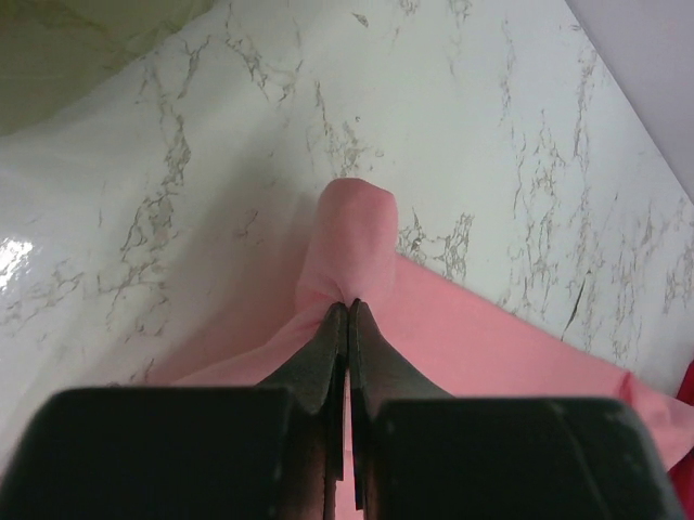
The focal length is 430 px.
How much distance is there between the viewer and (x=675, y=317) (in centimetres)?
47.5

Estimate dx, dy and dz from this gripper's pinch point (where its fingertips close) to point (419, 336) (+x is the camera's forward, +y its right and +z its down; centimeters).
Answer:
(13.9, 4.6, 3.2)

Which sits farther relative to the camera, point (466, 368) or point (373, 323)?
point (466, 368)

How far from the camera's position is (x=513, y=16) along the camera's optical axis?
0.330 metres

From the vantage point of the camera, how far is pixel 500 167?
32.6cm

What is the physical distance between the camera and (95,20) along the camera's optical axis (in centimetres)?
19.1

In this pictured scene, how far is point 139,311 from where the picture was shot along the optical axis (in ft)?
0.670

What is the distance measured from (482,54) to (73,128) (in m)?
0.271

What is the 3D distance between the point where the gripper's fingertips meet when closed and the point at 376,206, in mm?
55

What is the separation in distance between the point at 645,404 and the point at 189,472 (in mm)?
499

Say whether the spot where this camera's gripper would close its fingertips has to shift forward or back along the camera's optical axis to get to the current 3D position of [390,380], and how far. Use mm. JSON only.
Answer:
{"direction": "back", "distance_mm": 68}

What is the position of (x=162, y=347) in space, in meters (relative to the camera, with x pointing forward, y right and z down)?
(0.210, -0.095, 0.043)

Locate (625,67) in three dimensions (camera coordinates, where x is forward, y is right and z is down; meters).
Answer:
(0.390, 0.252, -0.180)

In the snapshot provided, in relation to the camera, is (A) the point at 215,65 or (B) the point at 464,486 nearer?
(B) the point at 464,486

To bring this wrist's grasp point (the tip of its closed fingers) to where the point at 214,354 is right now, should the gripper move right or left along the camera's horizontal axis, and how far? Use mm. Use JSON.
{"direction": "left", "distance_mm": 71}

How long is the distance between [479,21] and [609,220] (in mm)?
226

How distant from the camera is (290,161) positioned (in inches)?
9.47

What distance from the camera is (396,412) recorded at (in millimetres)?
34

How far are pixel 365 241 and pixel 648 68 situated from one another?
374 mm

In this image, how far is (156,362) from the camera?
208mm

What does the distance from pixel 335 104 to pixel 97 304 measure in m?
0.168

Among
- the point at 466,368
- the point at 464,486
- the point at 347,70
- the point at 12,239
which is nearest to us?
the point at 464,486

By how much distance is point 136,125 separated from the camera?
0.660 ft

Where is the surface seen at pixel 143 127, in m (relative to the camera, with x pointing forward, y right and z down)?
(0.203, -0.101, -0.065)

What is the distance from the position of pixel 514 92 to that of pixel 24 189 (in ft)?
1.065

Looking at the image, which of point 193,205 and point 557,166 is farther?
point 557,166

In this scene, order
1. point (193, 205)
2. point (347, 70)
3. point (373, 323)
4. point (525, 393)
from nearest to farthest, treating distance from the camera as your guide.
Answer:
point (373, 323)
point (193, 205)
point (347, 70)
point (525, 393)
